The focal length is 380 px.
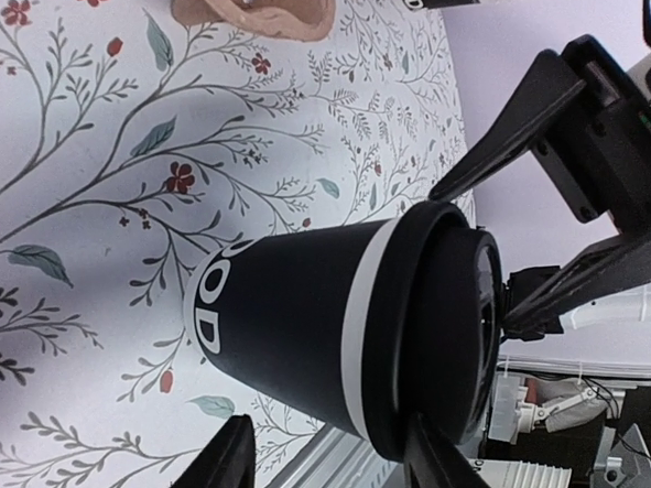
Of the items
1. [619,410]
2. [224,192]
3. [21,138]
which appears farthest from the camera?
[619,410]

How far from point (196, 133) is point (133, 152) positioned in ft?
0.114

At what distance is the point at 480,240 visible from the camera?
9.9 centimetres

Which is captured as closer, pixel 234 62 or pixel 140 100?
pixel 140 100

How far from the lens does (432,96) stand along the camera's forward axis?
43.2 cm

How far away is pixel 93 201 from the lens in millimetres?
125

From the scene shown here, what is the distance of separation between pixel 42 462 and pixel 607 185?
0.271m

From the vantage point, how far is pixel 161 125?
14.9 cm

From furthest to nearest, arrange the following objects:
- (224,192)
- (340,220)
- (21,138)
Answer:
(340,220) > (224,192) > (21,138)

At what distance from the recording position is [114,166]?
13.2 centimetres

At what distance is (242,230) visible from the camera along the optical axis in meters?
0.190

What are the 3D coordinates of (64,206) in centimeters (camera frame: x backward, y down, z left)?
(-11.5, -1.4, 9.6)

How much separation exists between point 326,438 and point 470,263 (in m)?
0.208

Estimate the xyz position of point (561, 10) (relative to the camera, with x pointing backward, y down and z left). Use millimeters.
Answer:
(-439, -375, -378)

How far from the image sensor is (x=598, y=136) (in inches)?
4.85

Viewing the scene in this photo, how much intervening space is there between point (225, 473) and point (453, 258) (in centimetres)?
7.6

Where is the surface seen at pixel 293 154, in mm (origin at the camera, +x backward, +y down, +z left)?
(-221, -54, 19)

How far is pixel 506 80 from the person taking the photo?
1.760 ft

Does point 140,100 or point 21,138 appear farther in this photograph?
point 140,100

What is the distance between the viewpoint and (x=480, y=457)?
0.753 m

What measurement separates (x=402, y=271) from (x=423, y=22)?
460mm

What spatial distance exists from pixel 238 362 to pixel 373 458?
9.59 inches
